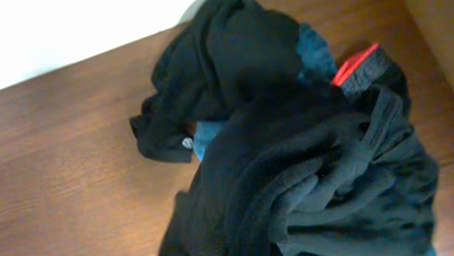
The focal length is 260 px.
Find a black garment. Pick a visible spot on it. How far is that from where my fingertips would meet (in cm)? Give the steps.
Where the fingertips would meet: pixel (238, 230), depth: about 9.5 cm
Black garment: pixel (230, 59), depth: about 35.8 cm
Ahead = object depth - fingertip depth = 35.8 - 9.5 = 26.3 cm
Right of the fingertips: about -1.3 cm
Down from the fingertips: about -13.9 cm
Distance = sqrt(ahead^2 + right^2 + down^2) = sqrt(26.3^2 + (-1.3)^2 + (-13.9)^2) = 29.8 cm
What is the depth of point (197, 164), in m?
0.444
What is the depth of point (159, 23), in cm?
47.8
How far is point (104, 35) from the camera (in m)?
0.460
